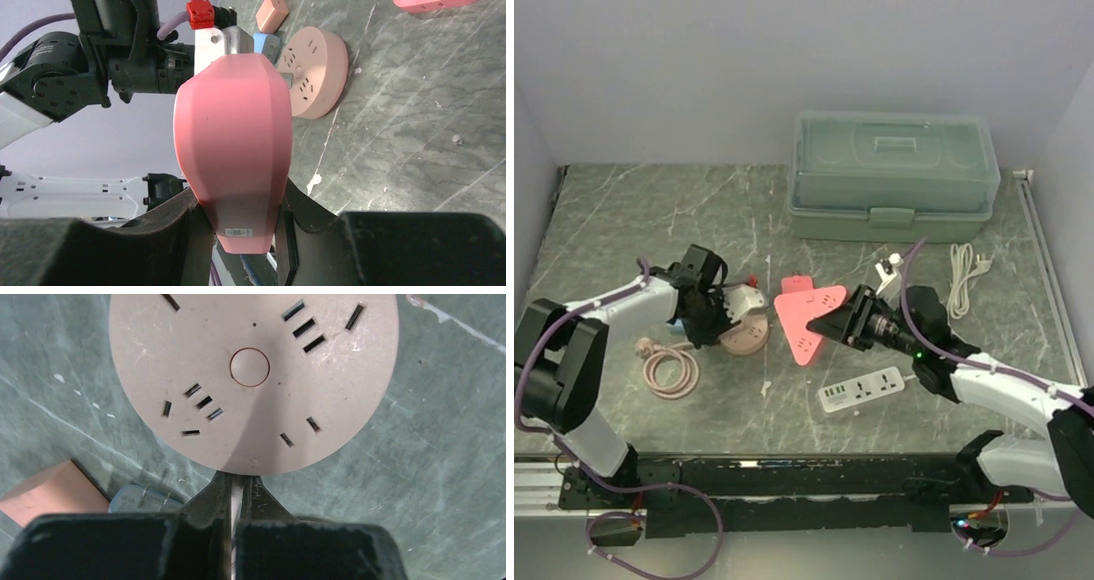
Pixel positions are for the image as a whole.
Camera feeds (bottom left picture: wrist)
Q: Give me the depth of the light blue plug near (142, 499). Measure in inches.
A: approx. 6 in
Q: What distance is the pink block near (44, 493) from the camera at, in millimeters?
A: approx. 135 mm
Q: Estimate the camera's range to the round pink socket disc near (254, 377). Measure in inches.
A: approx. 4 in
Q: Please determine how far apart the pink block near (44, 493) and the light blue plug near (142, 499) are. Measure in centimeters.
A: approx. 5 cm
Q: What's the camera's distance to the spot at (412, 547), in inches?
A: approx. 7 in
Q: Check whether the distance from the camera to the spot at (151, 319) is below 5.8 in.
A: yep
